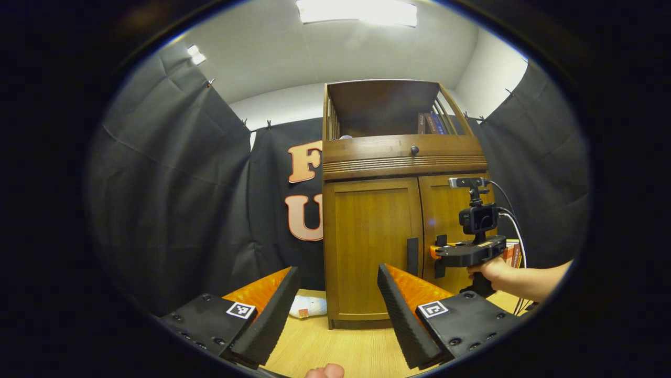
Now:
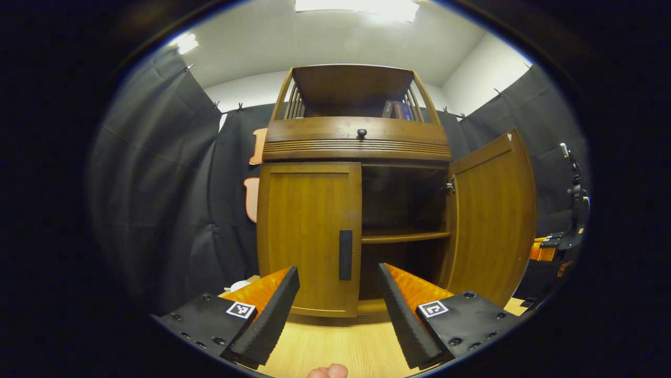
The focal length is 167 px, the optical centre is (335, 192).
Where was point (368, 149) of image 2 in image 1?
[421, 164]
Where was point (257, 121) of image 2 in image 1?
[289, 138]
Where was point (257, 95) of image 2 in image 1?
[283, 112]
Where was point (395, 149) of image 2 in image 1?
[443, 163]
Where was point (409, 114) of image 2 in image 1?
[441, 125]
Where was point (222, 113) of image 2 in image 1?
[251, 131]
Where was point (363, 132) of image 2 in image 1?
[414, 149]
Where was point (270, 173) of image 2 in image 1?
[334, 192]
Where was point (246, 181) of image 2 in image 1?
[287, 199]
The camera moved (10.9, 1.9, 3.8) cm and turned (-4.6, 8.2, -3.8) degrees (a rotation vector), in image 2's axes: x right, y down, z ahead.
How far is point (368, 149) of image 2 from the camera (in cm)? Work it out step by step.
Match in image 1: (421, 164)
Lens distortion: too large to triangulate
Depth: about 43.8 cm
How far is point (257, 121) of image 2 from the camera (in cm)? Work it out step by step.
Match in image 1: (289, 138)
Lens distortion: too large to triangulate
Depth: about 104.9 cm
